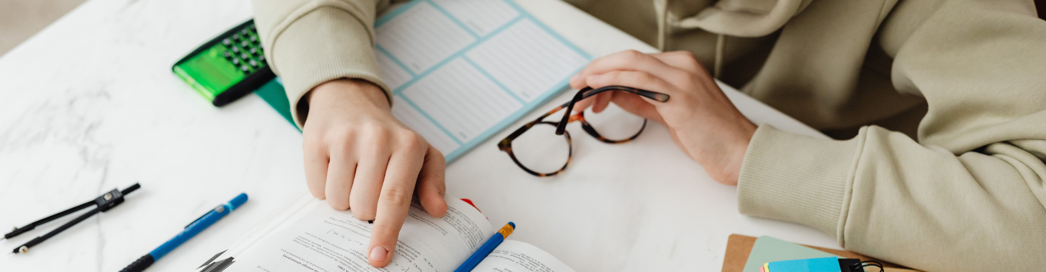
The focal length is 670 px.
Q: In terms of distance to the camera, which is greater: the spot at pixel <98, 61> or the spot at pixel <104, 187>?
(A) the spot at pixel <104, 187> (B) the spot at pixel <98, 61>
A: (B) the spot at pixel <98, 61>
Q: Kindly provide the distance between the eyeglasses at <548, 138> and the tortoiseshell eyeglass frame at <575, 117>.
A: 0.03 m
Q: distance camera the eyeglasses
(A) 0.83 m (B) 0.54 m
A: (B) 0.54 m
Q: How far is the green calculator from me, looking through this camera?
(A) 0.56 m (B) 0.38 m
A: (A) 0.56 m
